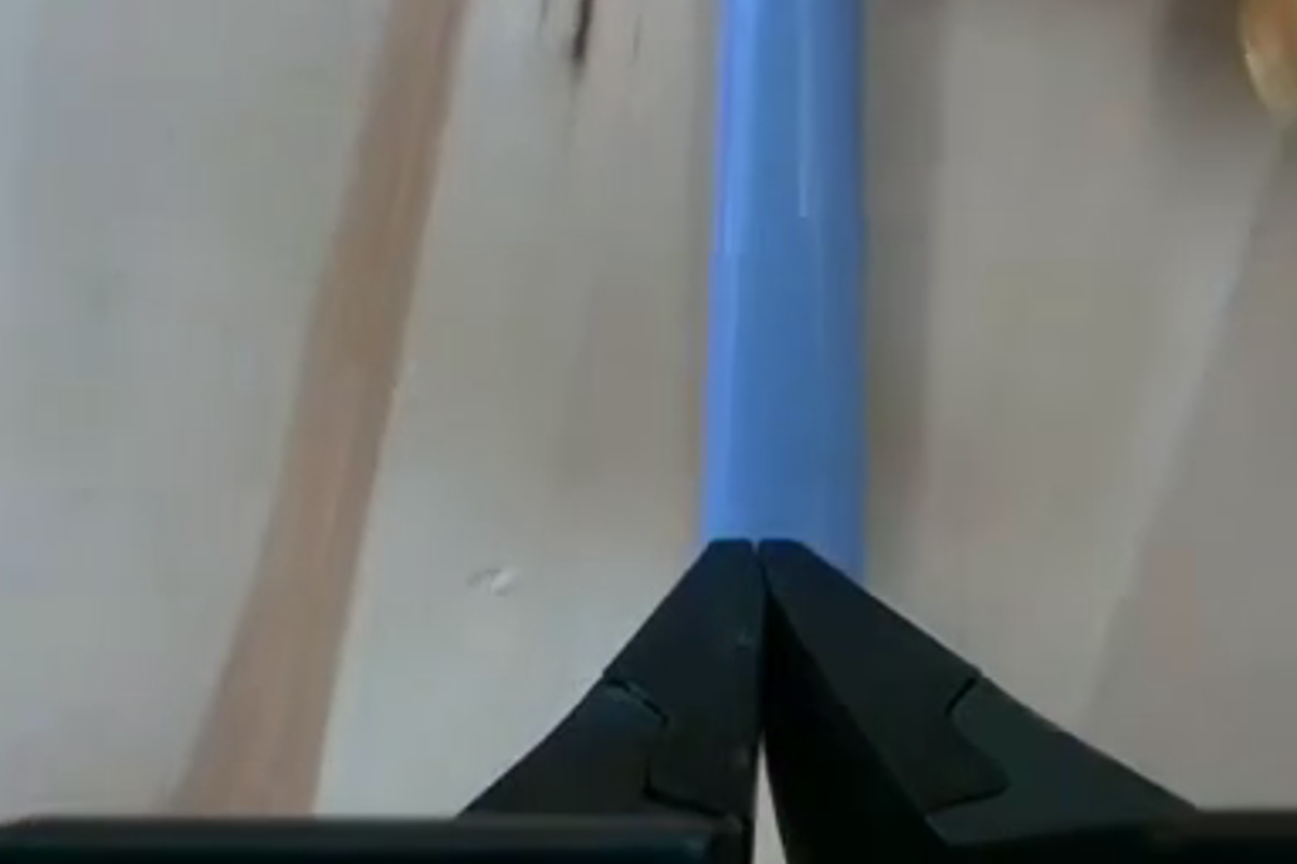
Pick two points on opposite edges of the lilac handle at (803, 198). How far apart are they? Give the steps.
True span ≈ 1.4 cm
Edges: (716, 198), (858, 198)
Apparent span = 858 - 716 = 142 px
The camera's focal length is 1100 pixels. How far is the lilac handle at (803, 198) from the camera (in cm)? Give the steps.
Distance from the camera = focal length × true span / apparent span = 1100 × 1.4 / 142 = 10.8 cm
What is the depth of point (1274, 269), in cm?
11.6
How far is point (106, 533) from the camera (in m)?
0.121
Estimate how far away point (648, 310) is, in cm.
11.6
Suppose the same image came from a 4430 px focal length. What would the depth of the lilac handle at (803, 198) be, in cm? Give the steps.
Distance from the camera = focal length × true span / apparent span = 4430 × 1.4 / 142 = 43.7 cm
